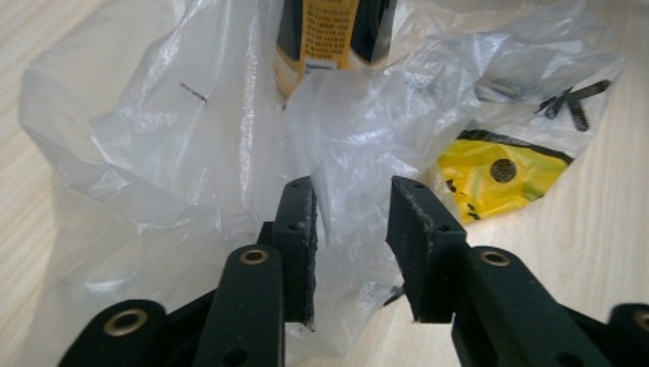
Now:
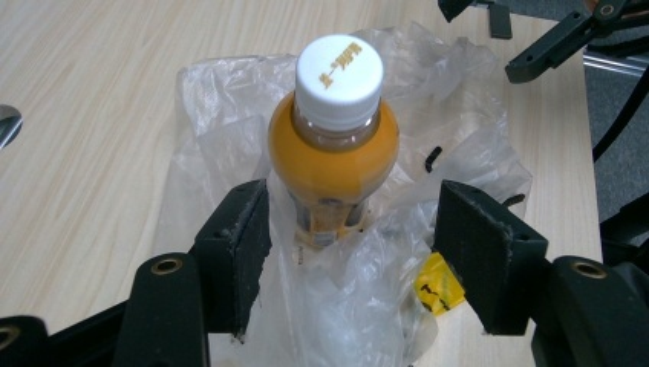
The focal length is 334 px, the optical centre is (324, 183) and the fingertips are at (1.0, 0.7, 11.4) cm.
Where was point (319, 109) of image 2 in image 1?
out of view
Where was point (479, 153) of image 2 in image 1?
[556, 22]
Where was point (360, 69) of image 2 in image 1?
out of view
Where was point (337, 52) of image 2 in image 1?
out of view
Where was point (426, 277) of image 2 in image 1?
[452, 169]
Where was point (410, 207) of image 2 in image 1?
[462, 38]
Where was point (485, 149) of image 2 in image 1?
[565, 17]
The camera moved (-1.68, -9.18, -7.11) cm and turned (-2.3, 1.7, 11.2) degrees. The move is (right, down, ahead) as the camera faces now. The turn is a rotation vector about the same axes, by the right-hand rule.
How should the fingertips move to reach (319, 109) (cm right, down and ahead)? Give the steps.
Match in image 1: out of view, so can't triangulate
Estimated depth ≈ 11.1 cm
Right of the camera = (x − centre x) × depth ÷ focal length = (319 − 324) × 11.1 ÷ 334 = -0.2 cm
Down from the camera = (y − centre y) × depth ÷ focal length = (109 − 183) × 11.1 ÷ 334 = -2.5 cm
From the fingertips = (right, down, depth) − fingertips = (-0.2, -2.5, 11.1) − (1.0, 0.7, 11.4) = (-1.2, -3.2, -0.3) cm
Between the fingers? no
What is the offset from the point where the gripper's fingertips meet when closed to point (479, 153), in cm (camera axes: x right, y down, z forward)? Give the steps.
Match in image 1: (556, 22)
Lens distortion: small
Corrected for the turn = (556, 22) rotated by (2.3, -1.7, -11.2) degrees = (510, -33)
Disparity in y = -33 − 153 = -186 px
Pixels from centre = -33 − 183 = -216 px
Depth = (focal length × move down − pixels from centre × move ahead) ÷ disparity = (334 × (-9.18) − (-216) × (-7.11)) ÷ (-186) = (-3066.12 − 1535.76) ÷ (-186) = -4601.88 ÷ (-186) = 24.7 cm
Right of the camera = (x − centre x) × depth ÷ focal length = (479 − 324) × 24.7 ÷ 334 = 11.5 cm
Down from the camera = (y − centre y) × depth ÷ focal length = (153 − 183) × 24.7 ÷ 334 = -2.2 cm
From the fingertips = (right, down, depth) − fingertips = (11.5, -2.2, 24.7) − (1.0, 0.7, 11.4) = (10.5, -2.9, 13.3) cm
Between the fingers? no
